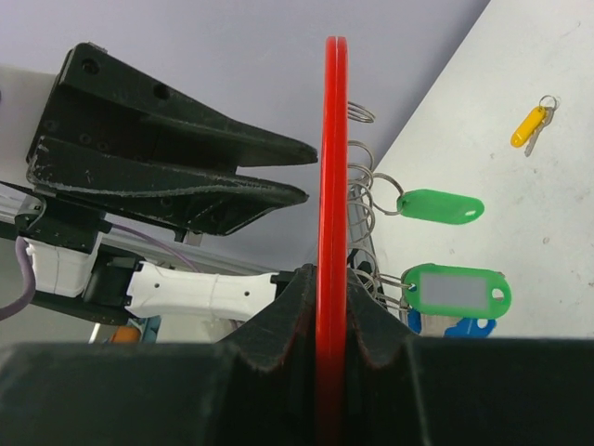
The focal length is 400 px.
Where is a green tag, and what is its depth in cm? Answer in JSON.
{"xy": [457, 292], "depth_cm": 17.6}
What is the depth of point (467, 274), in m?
0.177
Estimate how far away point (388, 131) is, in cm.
71.6
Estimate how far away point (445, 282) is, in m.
0.177
